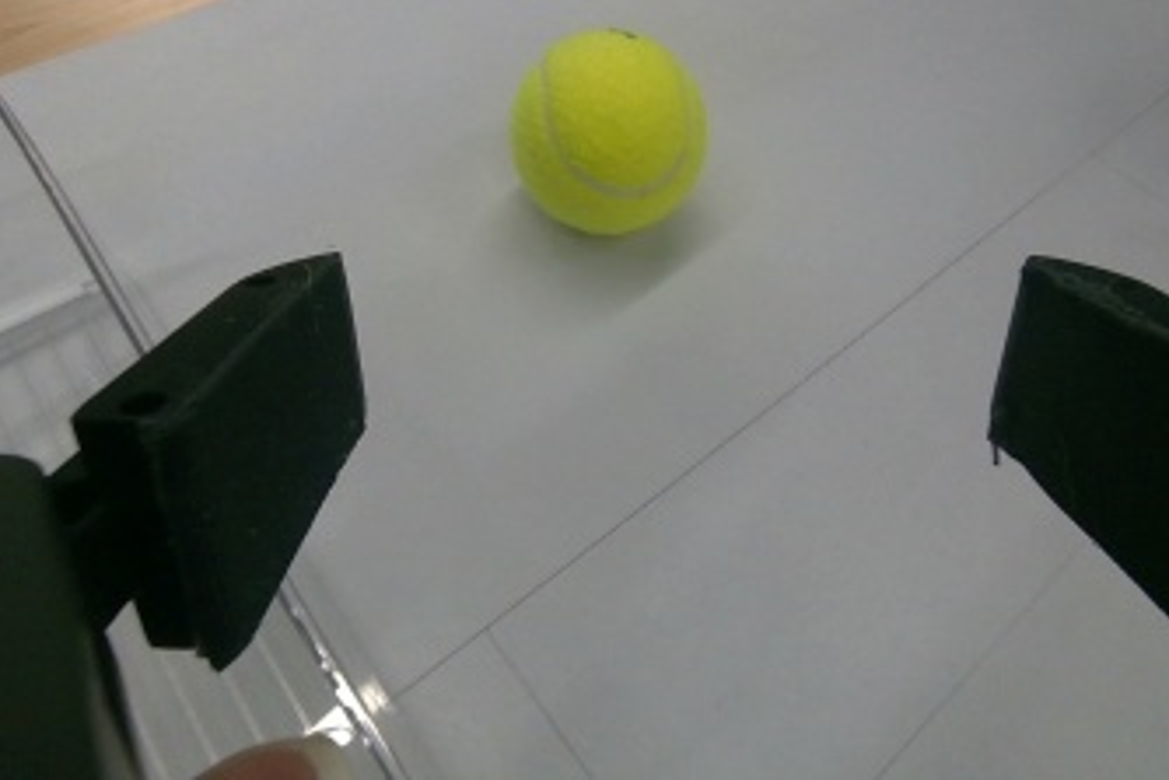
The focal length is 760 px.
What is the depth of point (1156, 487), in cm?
7.5
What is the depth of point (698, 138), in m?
0.245
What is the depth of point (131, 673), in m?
0.189
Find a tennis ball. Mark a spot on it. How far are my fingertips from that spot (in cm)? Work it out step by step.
Where the fingertips would meet: pixel (663, 327), depth: about 10.8 cm
Tennis ball: pixel (607, 110), depth: about 22.7 cm
Ahead = object depth - fingertip depth = 22.7 - 10.8 = 11.9 cm
Right of the fingertips: about -1.2 cm
Down from the fingertips: about -7.0 cm
Total distance = sqrt(ahead^2 + right^2 + down^2) = sqrt(11.9^2 + (-1.2)^2 + (-7.0)^2) = 13.9 cm
